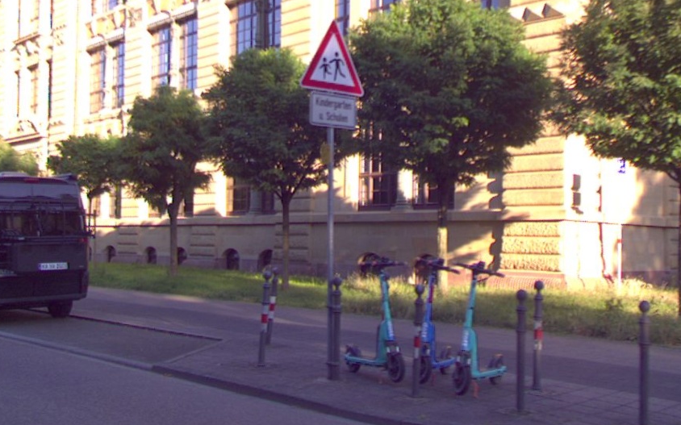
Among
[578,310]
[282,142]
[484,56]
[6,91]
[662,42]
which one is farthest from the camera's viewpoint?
[6,91]

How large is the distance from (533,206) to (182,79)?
1849cm

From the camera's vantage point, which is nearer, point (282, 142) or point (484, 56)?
point (484, 56)

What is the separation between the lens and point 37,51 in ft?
136

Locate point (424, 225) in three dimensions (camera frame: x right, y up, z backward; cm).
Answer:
(228, -33, -2196)

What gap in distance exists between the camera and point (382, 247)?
23.2 meters

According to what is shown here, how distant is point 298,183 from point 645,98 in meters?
8.85

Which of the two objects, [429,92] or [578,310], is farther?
[578,310]

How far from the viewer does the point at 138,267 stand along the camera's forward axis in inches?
1350

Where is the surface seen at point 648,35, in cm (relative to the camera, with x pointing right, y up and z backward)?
(426, 238, -1113)

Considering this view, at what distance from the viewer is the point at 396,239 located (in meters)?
22.8

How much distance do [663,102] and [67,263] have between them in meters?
10.3

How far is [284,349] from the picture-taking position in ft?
38.4

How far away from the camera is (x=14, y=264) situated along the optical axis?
12.8m

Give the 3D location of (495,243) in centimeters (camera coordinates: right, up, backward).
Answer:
(393, -78, -2044)

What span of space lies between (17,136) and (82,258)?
3192cm

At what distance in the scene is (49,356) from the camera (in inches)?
440

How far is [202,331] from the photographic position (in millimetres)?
14083

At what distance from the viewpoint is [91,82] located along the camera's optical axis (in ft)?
129

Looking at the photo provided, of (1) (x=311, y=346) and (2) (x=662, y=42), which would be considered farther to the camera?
(1) (x=311, y=346)

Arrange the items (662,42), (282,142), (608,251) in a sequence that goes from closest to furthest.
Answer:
(662,42) → (282,142) → (608,251)

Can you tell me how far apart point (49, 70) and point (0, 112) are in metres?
5.08

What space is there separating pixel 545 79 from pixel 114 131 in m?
25.7
